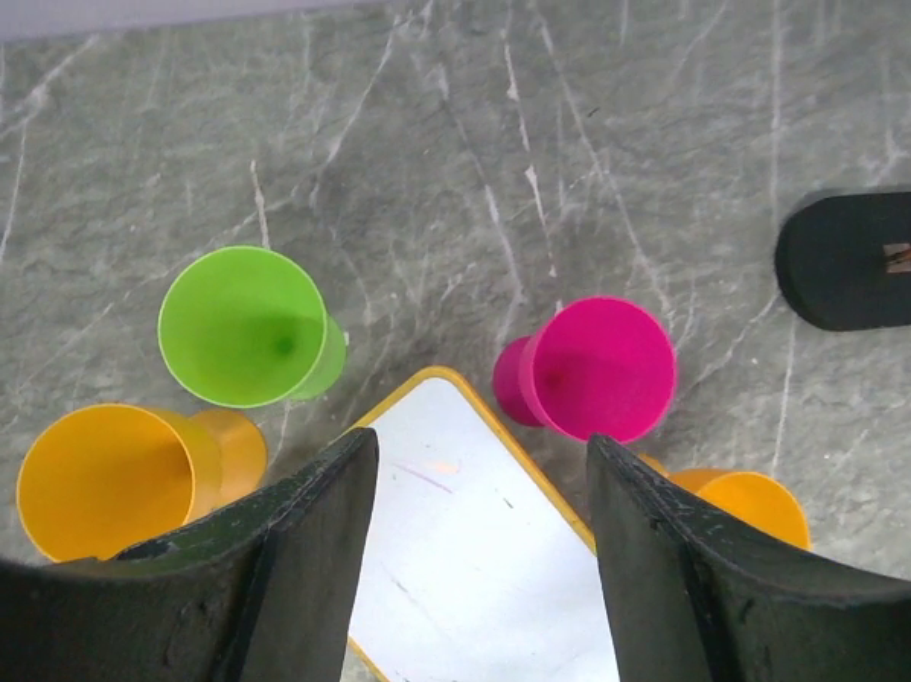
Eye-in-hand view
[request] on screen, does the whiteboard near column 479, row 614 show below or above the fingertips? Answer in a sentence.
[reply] In the shot, the whiteboard near column 479, row 614 is below the fingertips.
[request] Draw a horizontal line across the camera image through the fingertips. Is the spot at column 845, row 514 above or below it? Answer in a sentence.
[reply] The spot at column 845, row 514 appears below the fingertips in the camera image.
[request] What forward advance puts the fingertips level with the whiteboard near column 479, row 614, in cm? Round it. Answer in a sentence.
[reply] It's 5cm.
